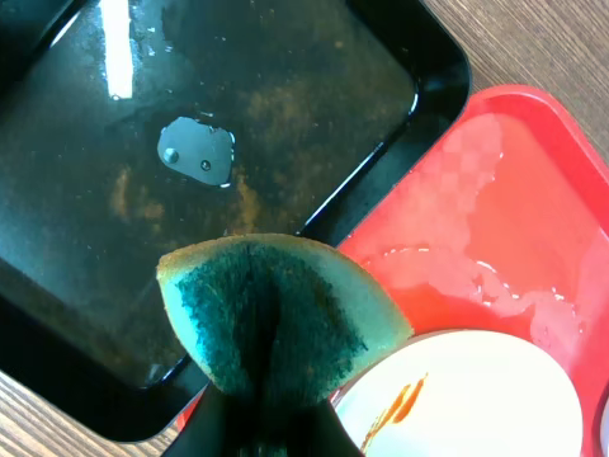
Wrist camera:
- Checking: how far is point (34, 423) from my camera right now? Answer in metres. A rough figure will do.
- 0.24 m
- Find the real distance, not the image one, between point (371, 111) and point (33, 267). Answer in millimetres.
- 214 mm
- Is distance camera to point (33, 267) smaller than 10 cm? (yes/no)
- no
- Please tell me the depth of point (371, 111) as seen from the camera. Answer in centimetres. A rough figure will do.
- 24 cm
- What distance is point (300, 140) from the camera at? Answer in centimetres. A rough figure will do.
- 24 cm
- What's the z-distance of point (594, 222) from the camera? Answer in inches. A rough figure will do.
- 11 in
